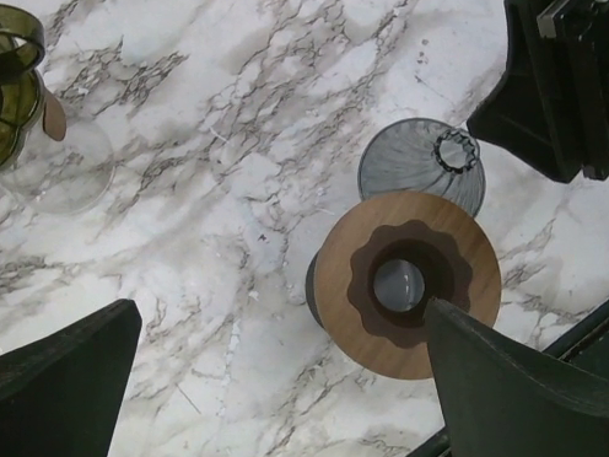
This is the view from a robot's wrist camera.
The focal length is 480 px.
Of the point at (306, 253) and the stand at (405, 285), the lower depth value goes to the stand at (405, 285).
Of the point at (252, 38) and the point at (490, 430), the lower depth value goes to the point at (490, 430).
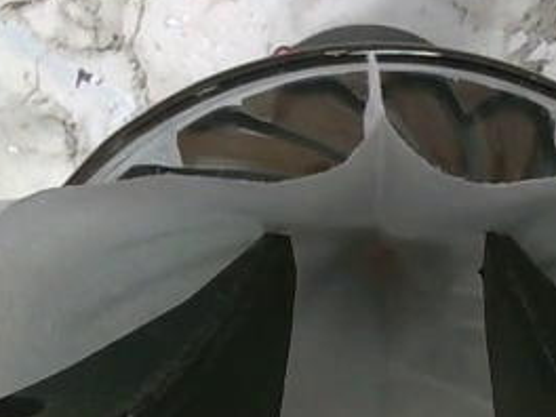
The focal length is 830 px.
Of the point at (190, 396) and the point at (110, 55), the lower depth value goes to the point at (190, 396).
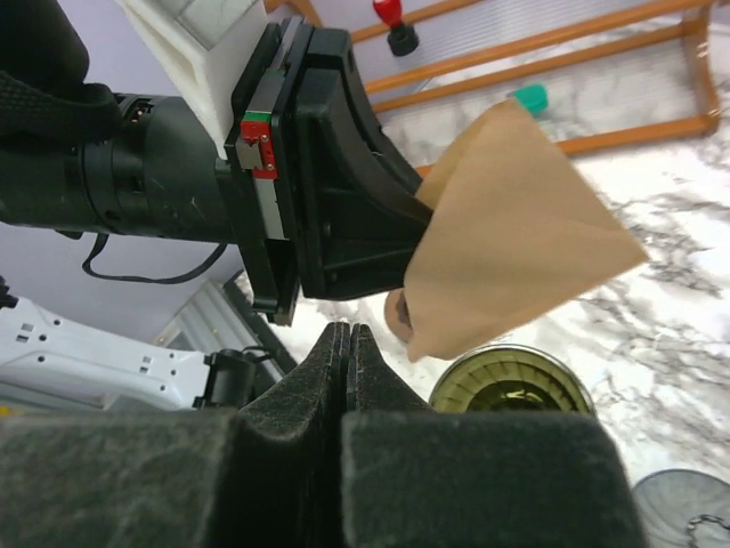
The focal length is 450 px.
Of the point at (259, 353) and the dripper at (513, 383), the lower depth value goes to the dripper at (513, 383).
